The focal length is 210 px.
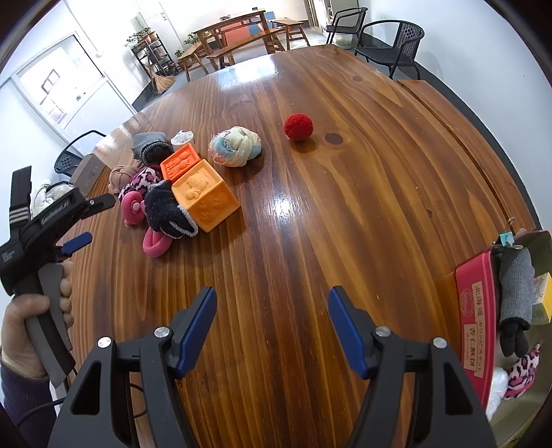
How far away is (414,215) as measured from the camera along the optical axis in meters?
0.20

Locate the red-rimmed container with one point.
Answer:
(474,310)

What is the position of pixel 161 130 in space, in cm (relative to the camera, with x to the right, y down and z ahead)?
(-26.5, -25.2, 41.6)

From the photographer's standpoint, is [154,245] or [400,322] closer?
[400,322]

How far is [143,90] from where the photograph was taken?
2.37m

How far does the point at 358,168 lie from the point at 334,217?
78mm

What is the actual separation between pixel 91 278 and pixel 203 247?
26.6 cm

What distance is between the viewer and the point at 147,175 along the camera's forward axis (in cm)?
28.2

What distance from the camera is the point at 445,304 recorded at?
154mm

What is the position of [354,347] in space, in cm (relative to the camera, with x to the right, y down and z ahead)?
(3.4, 4.7, 7.4)

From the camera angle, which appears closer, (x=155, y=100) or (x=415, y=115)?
(x=415, y=115)

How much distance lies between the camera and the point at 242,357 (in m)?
0.18

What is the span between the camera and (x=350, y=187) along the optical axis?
9.16 inches

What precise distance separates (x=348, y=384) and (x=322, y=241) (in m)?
0.15

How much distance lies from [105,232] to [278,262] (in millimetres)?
344

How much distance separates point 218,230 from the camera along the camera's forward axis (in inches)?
9.88

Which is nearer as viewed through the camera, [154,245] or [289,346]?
[289,346]

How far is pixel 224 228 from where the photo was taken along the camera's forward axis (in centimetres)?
25.0
